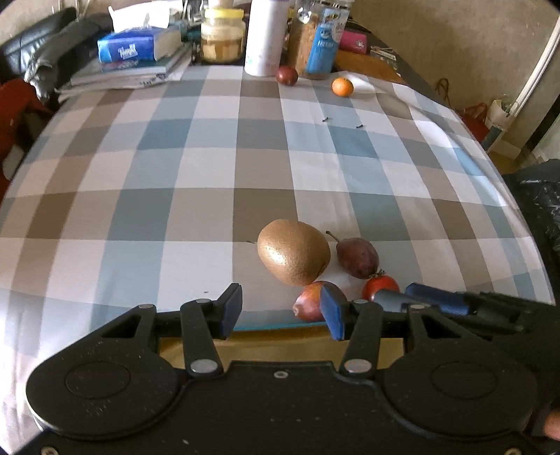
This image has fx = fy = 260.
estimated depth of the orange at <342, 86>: 40.5 cm.
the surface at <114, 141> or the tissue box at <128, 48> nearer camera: The surface at <114, 141>.
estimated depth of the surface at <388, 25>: 116.4 cm.
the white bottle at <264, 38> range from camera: 36.0 cm.
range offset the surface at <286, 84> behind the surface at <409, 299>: 25.1 cm.
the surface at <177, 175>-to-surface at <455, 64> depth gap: 106.2 cm.
